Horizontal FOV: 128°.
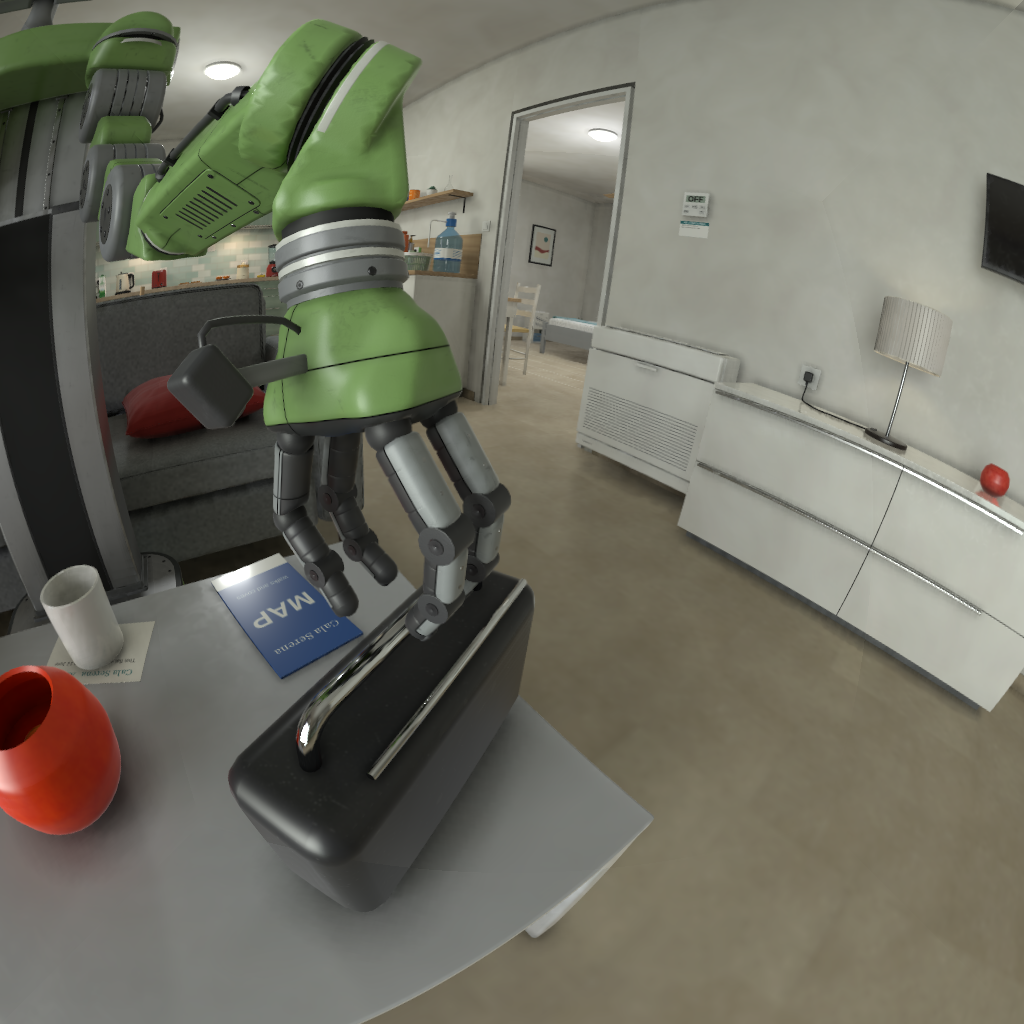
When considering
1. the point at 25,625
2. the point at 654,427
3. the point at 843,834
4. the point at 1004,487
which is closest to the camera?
the point at 25,625

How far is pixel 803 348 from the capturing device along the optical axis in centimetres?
146.9

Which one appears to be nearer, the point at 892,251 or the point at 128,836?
the point at 128,836

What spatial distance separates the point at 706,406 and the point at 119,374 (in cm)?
215.3

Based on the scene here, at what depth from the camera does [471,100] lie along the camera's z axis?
7.956ft

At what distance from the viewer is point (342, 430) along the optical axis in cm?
17.9

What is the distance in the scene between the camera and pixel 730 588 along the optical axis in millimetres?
1439

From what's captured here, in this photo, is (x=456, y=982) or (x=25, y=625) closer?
(x=456, y=982)

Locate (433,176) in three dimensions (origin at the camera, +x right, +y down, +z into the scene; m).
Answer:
(-0.630, -2.695, 2.973)

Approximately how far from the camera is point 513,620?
12.57 inches

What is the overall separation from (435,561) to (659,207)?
225.4cm

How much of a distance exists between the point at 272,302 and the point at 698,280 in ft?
13.854

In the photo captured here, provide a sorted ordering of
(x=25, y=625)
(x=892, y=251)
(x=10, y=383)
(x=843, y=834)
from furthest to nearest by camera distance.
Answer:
(x=892, y=251)
(x=843, y=834)
(x=25, y=625)
(x=10, y=383)

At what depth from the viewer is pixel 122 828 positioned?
214 millimetres

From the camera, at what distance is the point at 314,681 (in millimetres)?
413

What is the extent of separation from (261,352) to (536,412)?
2.008 meters

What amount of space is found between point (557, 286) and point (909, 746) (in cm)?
770.9

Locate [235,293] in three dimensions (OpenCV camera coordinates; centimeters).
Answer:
(-96.5, -76.2, 127.6)

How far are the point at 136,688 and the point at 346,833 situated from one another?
36.5 cm

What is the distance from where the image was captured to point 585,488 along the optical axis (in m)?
2.043

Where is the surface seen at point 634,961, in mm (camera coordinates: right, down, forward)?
(193, 707, 457)

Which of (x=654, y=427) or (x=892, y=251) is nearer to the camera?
(x=892, y=251)

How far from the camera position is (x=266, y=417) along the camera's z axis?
0.186 metres
